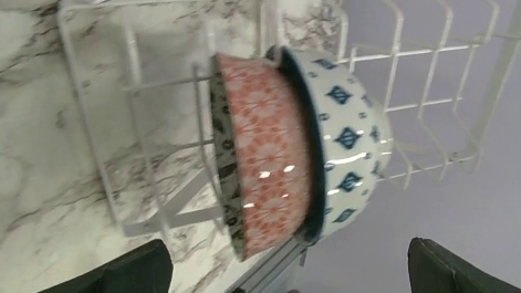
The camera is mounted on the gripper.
(1) Which side edge of the image is the rack at (x=144, y=33) not close to, right or left?
Solution: right
(2) If the rack at (x=144, y=33) were knocked straight sideways toward the farther of the photo's left and right edges, which edge would it head for, left or right?
Solution: right
